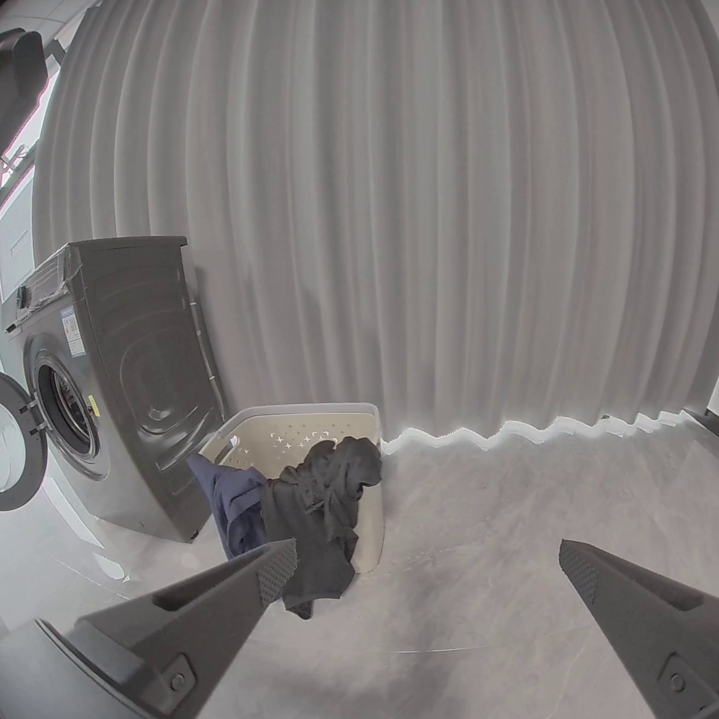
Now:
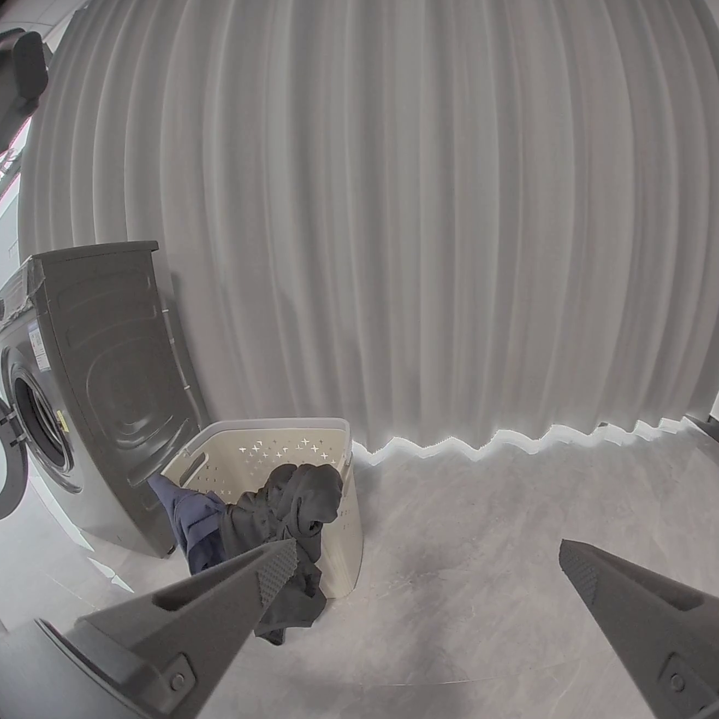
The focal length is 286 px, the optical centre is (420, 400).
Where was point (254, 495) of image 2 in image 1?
[295, 469]
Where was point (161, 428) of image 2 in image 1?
[184, 420]
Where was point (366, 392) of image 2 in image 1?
[384, 383]
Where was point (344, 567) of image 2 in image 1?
[372, 540]
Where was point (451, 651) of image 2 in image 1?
[471, 618]
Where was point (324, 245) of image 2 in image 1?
[346, 246]
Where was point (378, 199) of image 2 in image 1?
[398, 204]
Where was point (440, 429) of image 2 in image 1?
[452, 420]
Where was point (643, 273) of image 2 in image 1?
[642, 274]
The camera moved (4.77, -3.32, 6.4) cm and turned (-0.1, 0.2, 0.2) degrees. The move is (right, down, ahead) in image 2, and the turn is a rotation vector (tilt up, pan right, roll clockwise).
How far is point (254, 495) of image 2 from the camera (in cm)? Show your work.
Same point in image 1: (295, 469)
Lens distortion: too large to triangulate
Depth ~ 41.7 cm
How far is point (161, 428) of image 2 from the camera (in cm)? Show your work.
Same point in image 1: (184, 420)
Lens distortion: too large to triangulate
Depth ~ 64.4 cm
